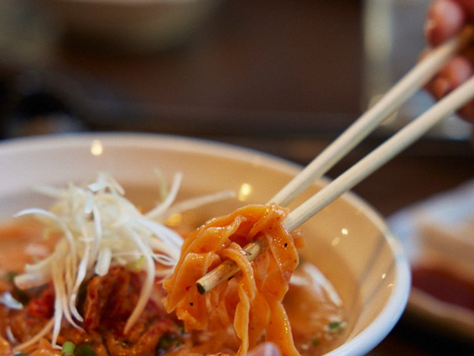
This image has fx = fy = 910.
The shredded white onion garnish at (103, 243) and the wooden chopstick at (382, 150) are 100 mm apart.
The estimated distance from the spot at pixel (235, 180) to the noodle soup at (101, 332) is 96 mm.
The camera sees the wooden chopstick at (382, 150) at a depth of 304 mm.
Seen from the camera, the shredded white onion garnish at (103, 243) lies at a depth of 317 mm.
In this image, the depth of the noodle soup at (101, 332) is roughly 313 mm.
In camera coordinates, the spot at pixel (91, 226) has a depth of 319 mm.
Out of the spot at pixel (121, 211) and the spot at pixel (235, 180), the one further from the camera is the spot at pixel (235, 180).
